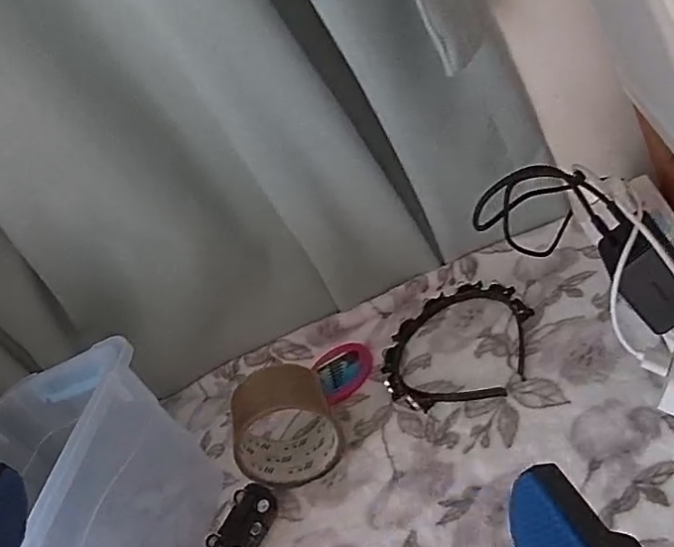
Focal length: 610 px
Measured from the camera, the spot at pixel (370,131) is 0.489 meters away.
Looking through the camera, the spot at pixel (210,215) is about 0.556 meters away.
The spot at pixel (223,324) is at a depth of 0.629 meters.
